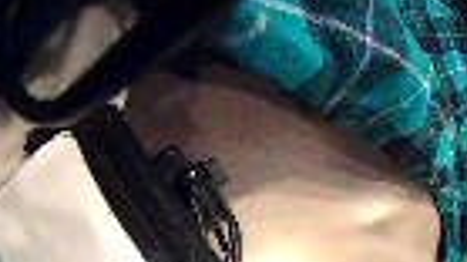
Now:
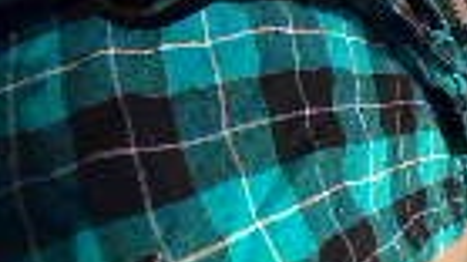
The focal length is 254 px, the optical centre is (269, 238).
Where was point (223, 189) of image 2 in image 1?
out of view
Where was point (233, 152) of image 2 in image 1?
out of view
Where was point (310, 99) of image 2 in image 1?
out of view
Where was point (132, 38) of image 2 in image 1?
out of view
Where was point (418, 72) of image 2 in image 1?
out of view
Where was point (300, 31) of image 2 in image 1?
out of view
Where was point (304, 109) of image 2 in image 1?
out of view
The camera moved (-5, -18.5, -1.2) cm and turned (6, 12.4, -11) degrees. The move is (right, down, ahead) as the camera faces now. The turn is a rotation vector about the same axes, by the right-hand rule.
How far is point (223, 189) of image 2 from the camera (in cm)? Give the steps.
Same point in image 1: out of view, so can't triangulate
Depth ≈ 10.4 cm
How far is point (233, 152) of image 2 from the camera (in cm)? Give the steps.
Same point in image 1: out of view, so can't triangulate
Depth ≈ 10.6 cm
